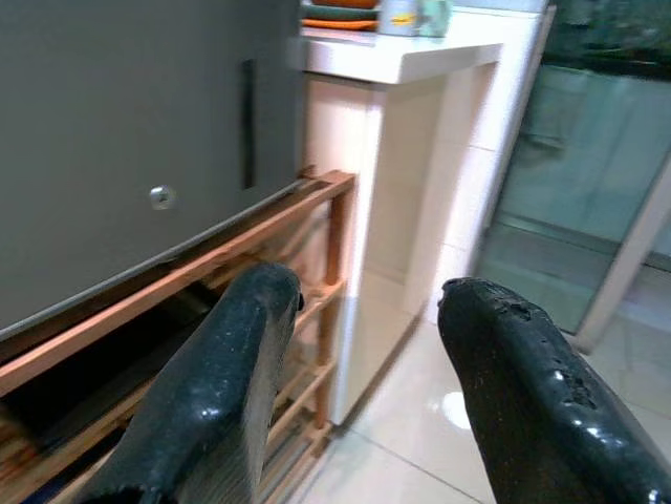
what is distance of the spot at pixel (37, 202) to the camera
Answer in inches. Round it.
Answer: 10 in
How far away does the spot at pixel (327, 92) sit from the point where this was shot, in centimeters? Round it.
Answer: 55 cm
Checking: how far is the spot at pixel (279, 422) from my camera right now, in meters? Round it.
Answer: 0.69 m
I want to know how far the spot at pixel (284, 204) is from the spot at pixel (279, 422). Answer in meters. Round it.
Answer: 0.39 m
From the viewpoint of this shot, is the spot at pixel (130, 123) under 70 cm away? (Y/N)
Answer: Y
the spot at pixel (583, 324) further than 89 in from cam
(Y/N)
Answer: N
